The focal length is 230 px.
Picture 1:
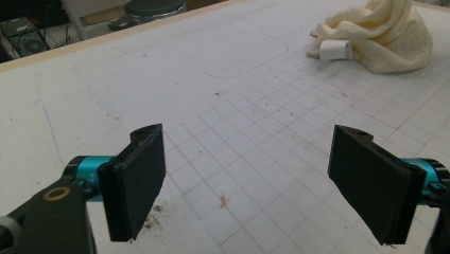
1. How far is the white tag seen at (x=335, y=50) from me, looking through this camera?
30.5 cm from the camera.
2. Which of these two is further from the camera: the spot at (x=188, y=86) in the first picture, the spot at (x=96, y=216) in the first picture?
The spot at (x=188, y=86) in the first picture lies farther out.
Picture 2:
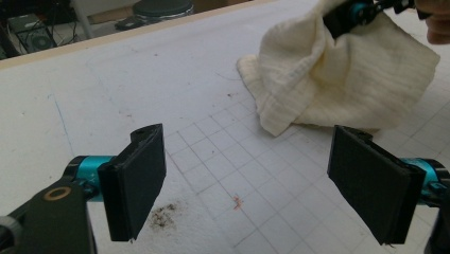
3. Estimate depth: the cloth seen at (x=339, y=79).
Roughly 21.7 cm from the viewpoint.
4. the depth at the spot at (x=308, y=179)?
Somewhere near 18.4 cm.
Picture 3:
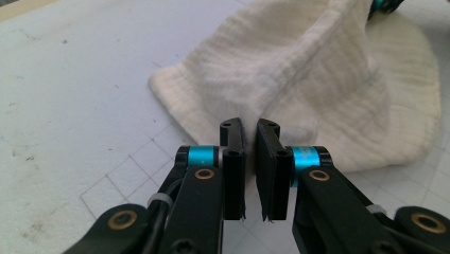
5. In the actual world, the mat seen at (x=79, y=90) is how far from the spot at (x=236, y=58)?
Roughly 14.5 cm in a straight line.
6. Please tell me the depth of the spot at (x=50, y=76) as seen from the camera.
That's 21.7 cm.
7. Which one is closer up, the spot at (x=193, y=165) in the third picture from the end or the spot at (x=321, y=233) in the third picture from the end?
The spot at (x=321, y=233) in the third picture from the end is closer.
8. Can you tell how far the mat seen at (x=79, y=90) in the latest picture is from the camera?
20.6 cm, roughly.
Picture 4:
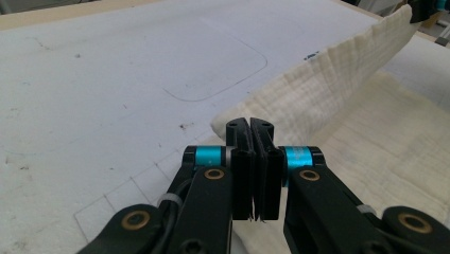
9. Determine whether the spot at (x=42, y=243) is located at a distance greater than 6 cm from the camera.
yes
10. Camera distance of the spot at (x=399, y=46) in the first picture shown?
It's about 29.2 cm away.
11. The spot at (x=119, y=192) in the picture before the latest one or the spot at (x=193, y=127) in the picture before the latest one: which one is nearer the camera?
Closer: the spot at (x=119, y=192) in the picture before the latest one
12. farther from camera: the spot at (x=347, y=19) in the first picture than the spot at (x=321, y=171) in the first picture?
yes
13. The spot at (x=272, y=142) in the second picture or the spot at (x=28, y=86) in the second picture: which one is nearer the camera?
The spot at (x=272, y=142) in the second picture is the nearer one.
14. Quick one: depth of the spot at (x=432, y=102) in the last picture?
About 29.3 cm from the camera.
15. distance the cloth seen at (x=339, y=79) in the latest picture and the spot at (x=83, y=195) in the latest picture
I get 21.8 cm.
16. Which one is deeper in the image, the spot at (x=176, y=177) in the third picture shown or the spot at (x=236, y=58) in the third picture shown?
The spot at (x=236, y=58) in the third picture shown is deeper.
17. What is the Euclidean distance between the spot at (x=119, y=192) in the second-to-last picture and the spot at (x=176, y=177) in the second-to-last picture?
Straight line: 9.5 cm.
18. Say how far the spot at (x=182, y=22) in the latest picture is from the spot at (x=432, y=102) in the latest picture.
I get 36.3 cm.
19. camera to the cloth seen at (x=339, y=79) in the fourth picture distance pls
Maybe 20.0 cm.
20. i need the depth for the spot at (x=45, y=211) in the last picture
13.9 cm or so.
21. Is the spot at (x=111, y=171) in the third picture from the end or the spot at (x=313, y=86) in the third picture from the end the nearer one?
It's the spot at (x=111, y=171) in the third picture from the end.
